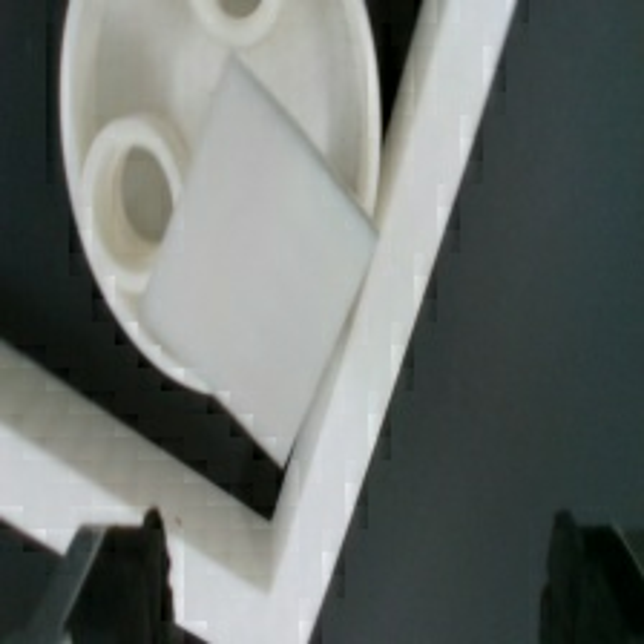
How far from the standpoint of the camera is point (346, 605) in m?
0.216

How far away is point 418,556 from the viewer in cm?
21.5

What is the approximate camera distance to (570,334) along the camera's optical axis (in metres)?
0.204

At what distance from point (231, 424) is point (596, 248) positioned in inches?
6.44

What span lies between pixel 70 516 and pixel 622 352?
233mm

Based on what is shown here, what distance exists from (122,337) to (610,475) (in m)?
0.225

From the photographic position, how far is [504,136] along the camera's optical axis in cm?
18.5

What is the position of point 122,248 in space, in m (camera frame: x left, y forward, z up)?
(0.073, 0.162, 0.014)

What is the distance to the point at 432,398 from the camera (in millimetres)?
202

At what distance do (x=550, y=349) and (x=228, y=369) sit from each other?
16.3cm

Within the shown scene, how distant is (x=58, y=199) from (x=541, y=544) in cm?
22.8

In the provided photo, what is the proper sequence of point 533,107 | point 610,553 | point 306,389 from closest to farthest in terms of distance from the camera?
point 610,553 → point 306,389 → point 533,107

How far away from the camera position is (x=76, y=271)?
0.177 metres

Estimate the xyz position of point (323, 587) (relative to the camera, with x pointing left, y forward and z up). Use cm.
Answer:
(0.1, 17.8, -6.0)

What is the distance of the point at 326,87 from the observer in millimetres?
165

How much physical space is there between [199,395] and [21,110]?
0.087 meters

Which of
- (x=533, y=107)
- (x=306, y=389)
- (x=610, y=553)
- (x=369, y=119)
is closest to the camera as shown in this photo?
(x=610, y=553)

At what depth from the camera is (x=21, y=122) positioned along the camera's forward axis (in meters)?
0.165

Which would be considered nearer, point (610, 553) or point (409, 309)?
point (610, 553)

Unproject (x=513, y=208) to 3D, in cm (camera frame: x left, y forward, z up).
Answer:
(-7.8, 19.1, 2.6)

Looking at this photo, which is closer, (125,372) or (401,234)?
(401,234)

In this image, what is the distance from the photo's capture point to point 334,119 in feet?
0.542
